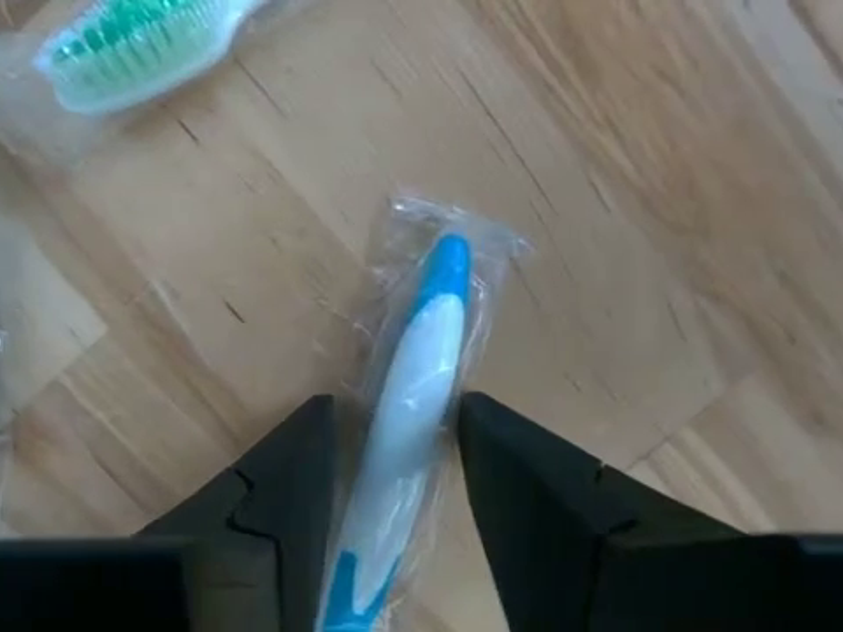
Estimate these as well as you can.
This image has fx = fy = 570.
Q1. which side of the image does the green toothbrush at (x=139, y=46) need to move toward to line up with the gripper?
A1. right

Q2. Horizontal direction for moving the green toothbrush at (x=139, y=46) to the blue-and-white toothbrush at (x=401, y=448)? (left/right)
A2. right

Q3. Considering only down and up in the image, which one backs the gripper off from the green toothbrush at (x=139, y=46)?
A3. down

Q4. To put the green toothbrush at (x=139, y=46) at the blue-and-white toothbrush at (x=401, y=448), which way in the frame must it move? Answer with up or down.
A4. down

